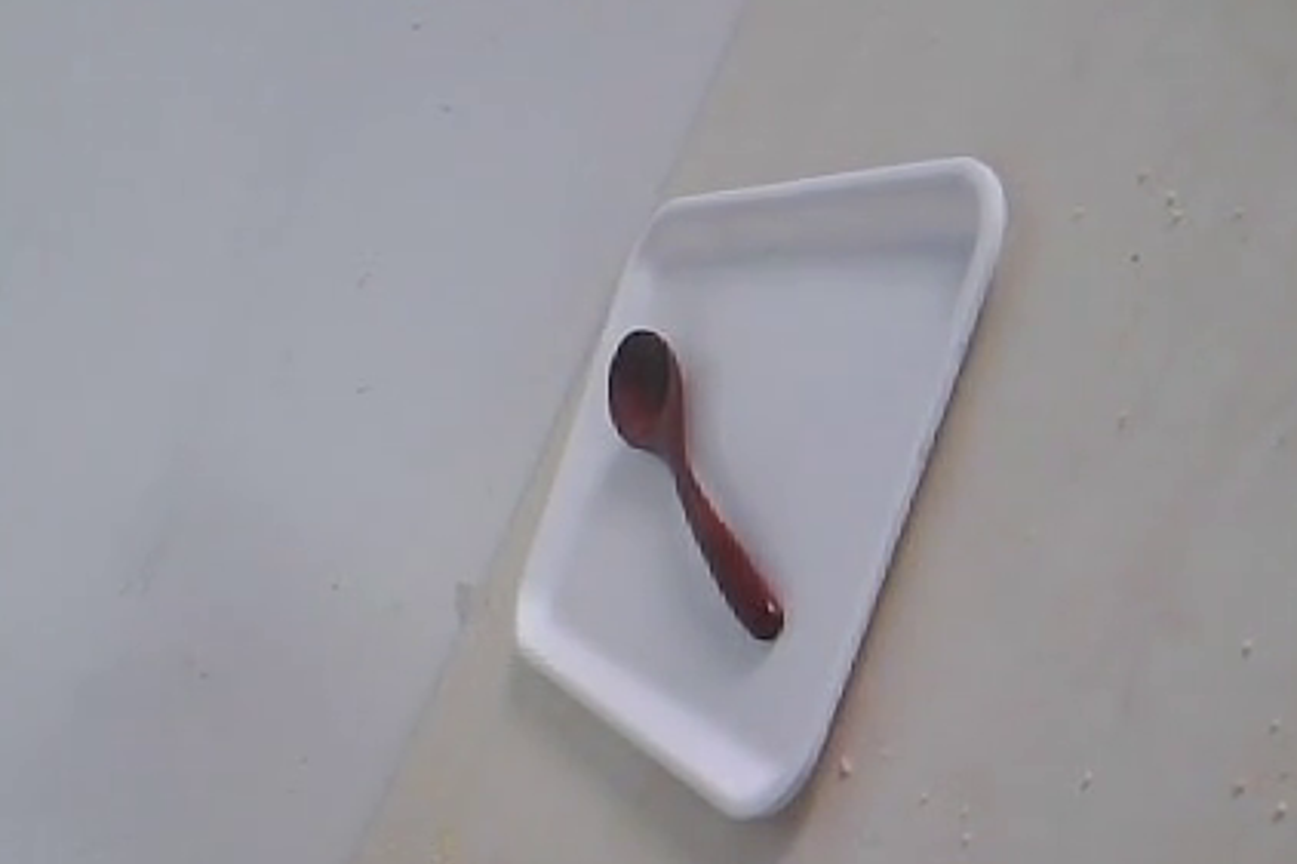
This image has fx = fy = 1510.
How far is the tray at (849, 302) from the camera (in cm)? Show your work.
True size ~ 19.9 cm
Edges: (639, 748), (843, 177)
Apparent size = sqrt((843 - 639)**2 + (748 - 177)**2) = 606 px
Depth = focal length * true size / apparent size = 1510 * 19.9 / 606 = 49.6 cm
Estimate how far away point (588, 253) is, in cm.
66.4
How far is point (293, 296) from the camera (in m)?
0.641
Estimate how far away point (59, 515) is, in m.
0.661
